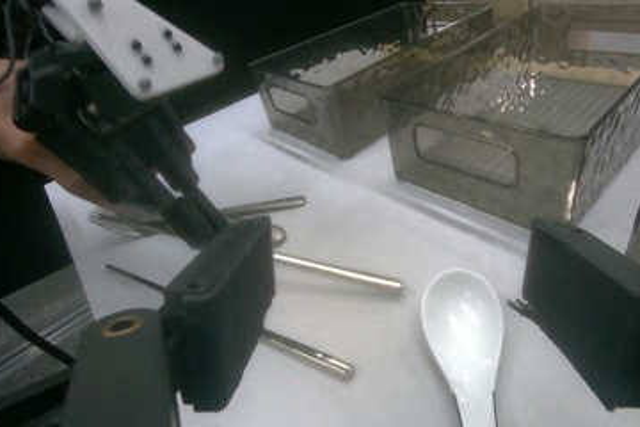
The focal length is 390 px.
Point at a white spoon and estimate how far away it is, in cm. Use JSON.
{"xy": [463, 315], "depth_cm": 21.6}
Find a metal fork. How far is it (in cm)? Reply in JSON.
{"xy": [368, 280], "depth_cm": 25.4}
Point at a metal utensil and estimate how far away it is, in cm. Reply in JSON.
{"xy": [299, 351], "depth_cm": 22.3}
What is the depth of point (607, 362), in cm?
7.4
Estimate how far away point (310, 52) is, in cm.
47.3
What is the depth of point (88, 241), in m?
0.353
